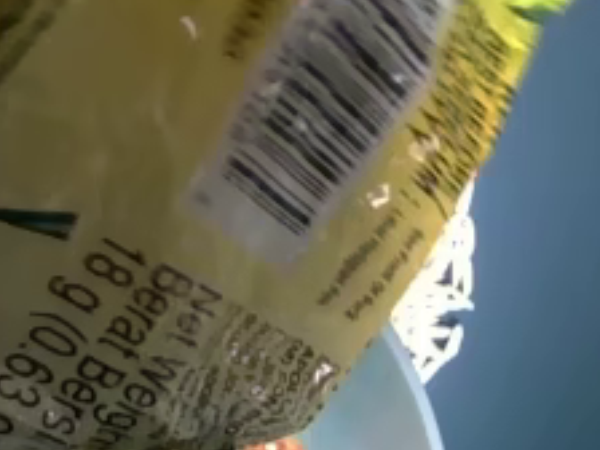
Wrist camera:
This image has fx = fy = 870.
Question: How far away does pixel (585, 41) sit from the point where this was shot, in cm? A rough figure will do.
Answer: 12 cm

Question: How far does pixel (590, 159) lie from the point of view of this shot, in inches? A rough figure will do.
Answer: 5 in

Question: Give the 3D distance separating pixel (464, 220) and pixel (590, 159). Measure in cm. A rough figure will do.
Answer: 2 cm

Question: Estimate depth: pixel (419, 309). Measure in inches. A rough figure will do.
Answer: 6 in

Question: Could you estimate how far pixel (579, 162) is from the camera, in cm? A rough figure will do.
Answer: 13 cm

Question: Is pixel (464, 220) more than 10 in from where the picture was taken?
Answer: nope

